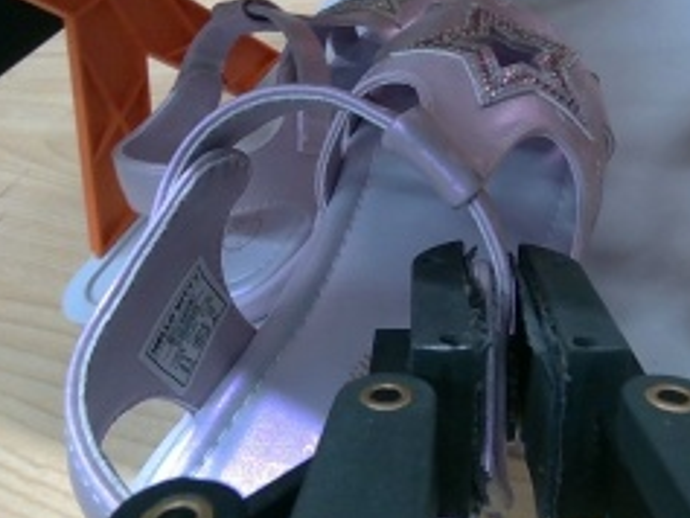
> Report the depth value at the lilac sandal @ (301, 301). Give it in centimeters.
17.2 cm.
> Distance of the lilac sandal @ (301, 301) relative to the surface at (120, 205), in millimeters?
~134 mm
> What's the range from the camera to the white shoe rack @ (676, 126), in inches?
8.1 in or so.
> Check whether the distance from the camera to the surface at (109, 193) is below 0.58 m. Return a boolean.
true
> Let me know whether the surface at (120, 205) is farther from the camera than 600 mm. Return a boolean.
false
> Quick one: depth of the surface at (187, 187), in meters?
It's about 0.134 m away.
